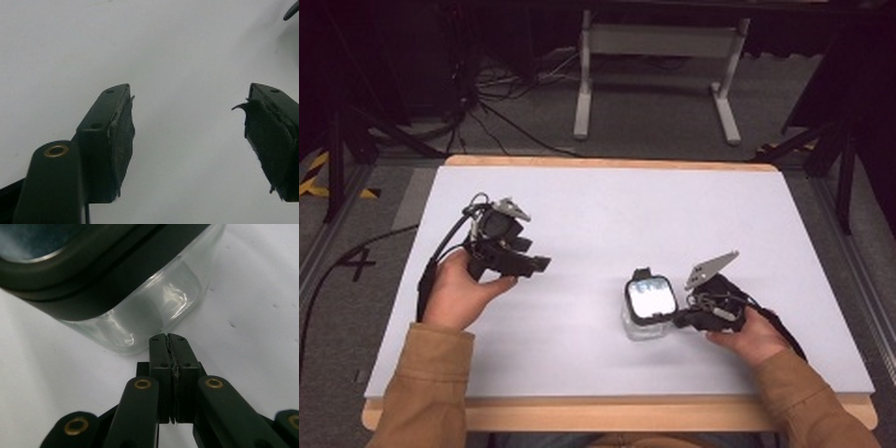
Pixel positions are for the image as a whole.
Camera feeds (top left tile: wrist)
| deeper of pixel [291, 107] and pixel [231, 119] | pixel [231, 119] |
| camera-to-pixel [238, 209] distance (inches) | 7.7 |
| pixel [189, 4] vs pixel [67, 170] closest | pixel [67, 170] |
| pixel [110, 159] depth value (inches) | 3.1 |
